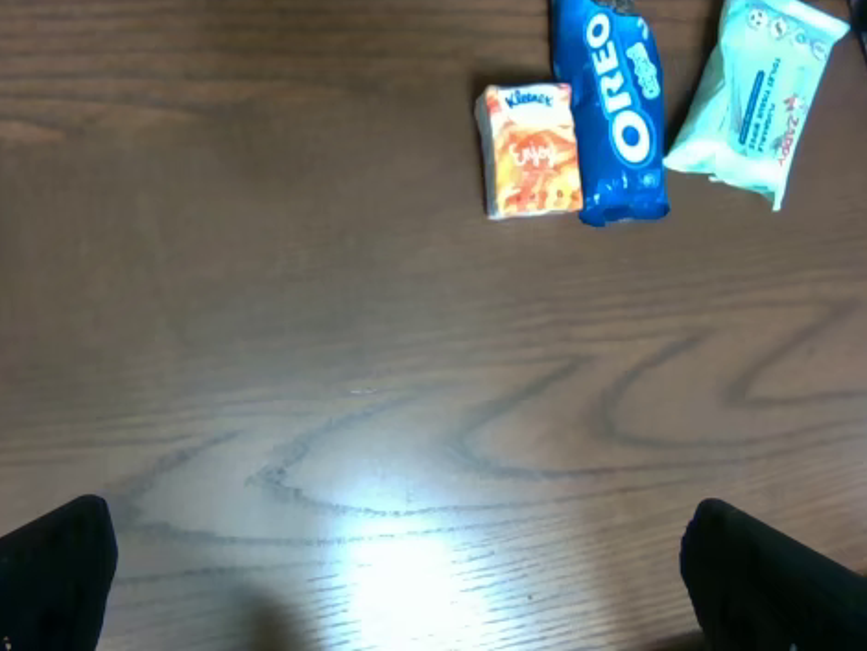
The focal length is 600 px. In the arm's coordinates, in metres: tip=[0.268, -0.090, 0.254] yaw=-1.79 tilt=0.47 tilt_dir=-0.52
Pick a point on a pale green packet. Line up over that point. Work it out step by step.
Pale green packet: pixel (779, 34)
Where the gripper would land: (325, 370)
Gap right in the picture ≈ 0.281 m
Gap up in the picture ≈ 0.213 m
Picture right, in the arm's axes = (cos(yaw), sin(yaw)) = (cos(-1.79), sin(-1.79)) = (-0.217, -0.976)
Picture up, in the arm's axes = (-sin(yaw), cos(yaw)) = (0.976, -0.217)
Move = gap right · picture right + gap up · picture up = 0.281 · (-0.217, -0.976) + 0.213 · (0.976, -0.217) = (0.147, -0.320) m
New position = tip + move = (0.268, -0.090) + (0.147, -0.320) = (0.415, -0.410) m
Length of the move = √(0.147² + (-0.320)²) = 0.352 m
Lined up already (within 0.02 m)? 0.352 ≥ 0.02, so no
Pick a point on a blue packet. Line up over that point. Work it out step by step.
Blue packet: pixel (605, 48)
Where the gripper would land: (325, 370)
Gap right in the picture ≈ 0.154 m
Gap up in the picture ≈ 0.186 m
Picture right, in the arm's axes = (cos(yaw), sin(yaw)) = (cos(-1.79), sin(-1.79)) = (-0.217, -0.976)
Picture up, in the arm's axes = (-sin(yaw), cos(yaw)) = (0.976, -0.217)
Move = gap right · picture right + gap up · picture up = 0.154 · (-0.217, -0.976) + 0.186 · (0.976, -0.217) = (0.148, -0.191) m
New position = tip + move = (0.268, -0.090) + (0.148, -0.191) = (0.416, -0.281) m
Length of the move = √(0.148² + (-0.191)²) = 0.242 m
Lined up already (within 0.02 m)? 0.242 ≥ 0.02, so no
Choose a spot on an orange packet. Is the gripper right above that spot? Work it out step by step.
Orange packet: pixel (524, 113)
Where the gripper would land: (325, 370)
Gap right in the picture ≈ 0.109 m
Gap up in the picture ≈ 0.148 m
Picture right, in the arm's axes = (cos(yaw), sin(yaw)) = (cos(-1.79), sin(-1.79)) = (-0.217, -0.976)
Picture up, in the arm's axes = (-sin(yaw), cos(yaw)) = (0.976, -0.217)
Move = gap right · picture right + gap up · picture up = 0.109 · (-0.217, -0.976) + 0.148 · (0.976, -0.217) = (0.121, -0.138) m
New position = tip + move = (0.268, -0.090) + (0.121, -0.138) = (0.389, -0.228) m
Length of the move = √(0.121² + (-0.138)²) = 0.184 m
Lined up (within 0.02 m)? 0.184 ≥ 0.02, so no
